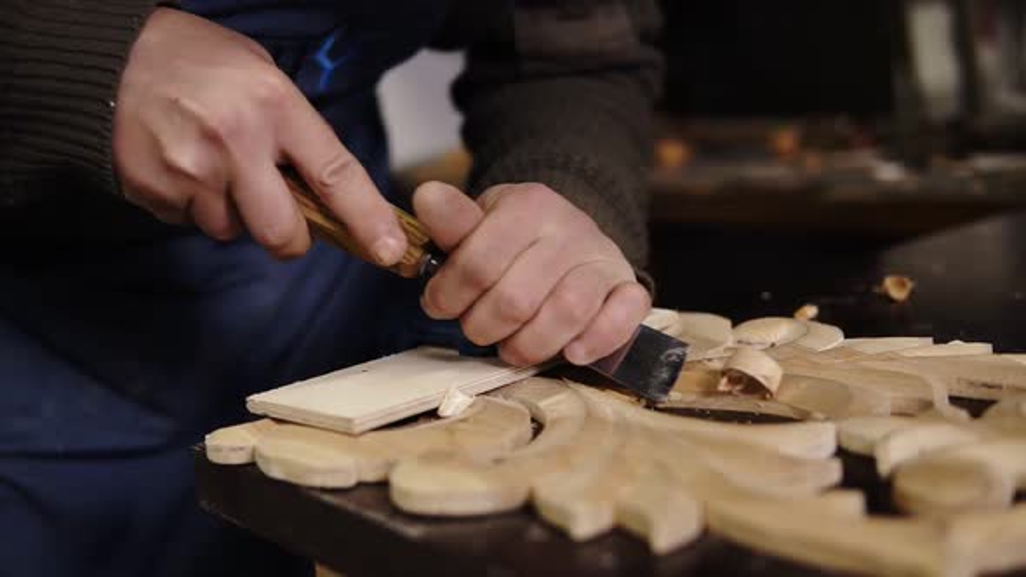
Question: Order the point at column 68, row 355 and the point at column 696, row 353 by distance to the camera: which is closest?
Answer: The point at column 696, row 353

Question: Where along the depth axis is the chisel at column 425, row 259, counting from the camera? (Unit: m) Round it.
Answer: 0.85 meters

Question: How far is the wood shaving at column 752, row 374 from me, looking through this camera? (Unit: m) Round it.
Answer: 0.80 meters

Question: Could you check if the point at column 588, row 466 is closer to the camera than 2 meters? Yes or no?
Answer: Yes

Question: What depth would a depth sensor at the camera report for the point at column 571, row 183? (Unit: m) Round it.
Answer: 1.00 meters

Question: What's the 3D distance the wood shaving at column 752, row 374 to the chisel at column 425, row 259? (Unit: m) Round it.
Answer: 0.17 meters

Question: What's the distance between the point at column 696, row 353 and the point at column 588, row 466? (Unit: m) Round it.
Answer: 0.17 meters

